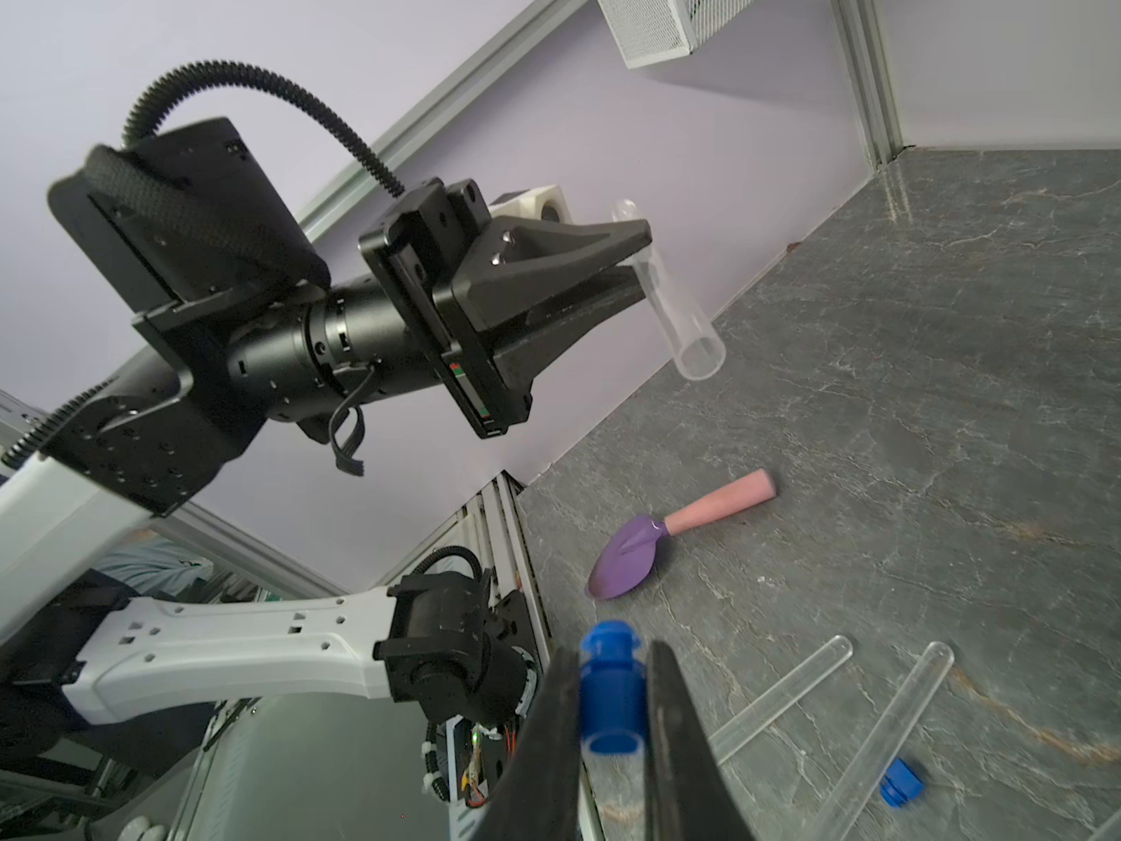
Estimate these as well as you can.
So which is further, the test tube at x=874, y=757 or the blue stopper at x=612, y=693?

The test tube.

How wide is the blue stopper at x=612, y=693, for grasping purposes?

0.012 m.

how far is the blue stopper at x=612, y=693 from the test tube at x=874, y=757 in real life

0.285 m.

